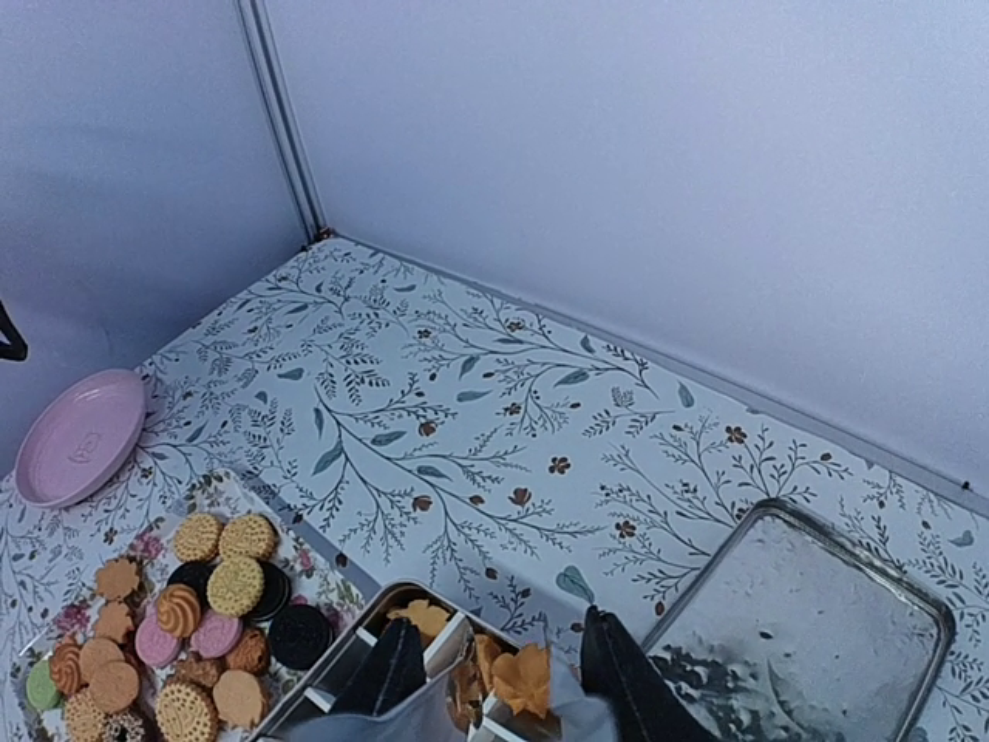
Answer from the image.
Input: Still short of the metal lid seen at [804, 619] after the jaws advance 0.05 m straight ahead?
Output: yes
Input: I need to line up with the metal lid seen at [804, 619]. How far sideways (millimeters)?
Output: right by 198
